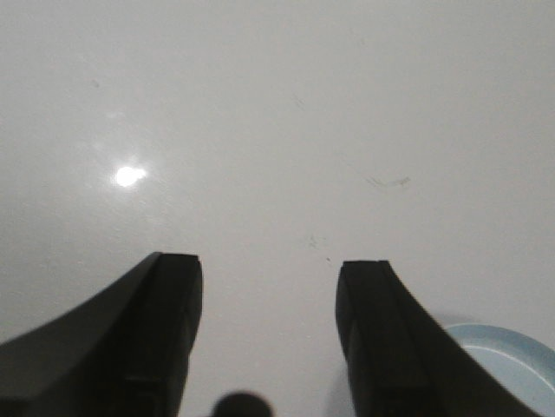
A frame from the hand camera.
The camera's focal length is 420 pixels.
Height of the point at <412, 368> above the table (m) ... 0.235
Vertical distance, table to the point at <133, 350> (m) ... 0.225
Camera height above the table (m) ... 0.315
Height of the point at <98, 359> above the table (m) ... 0.234
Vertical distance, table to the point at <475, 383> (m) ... 0.240
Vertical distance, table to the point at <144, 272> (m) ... 0.209
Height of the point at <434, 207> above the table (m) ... 0.000
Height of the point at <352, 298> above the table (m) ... 0.217
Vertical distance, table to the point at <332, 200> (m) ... 0.000
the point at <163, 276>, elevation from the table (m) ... 0.208
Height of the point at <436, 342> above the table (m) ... 0.230
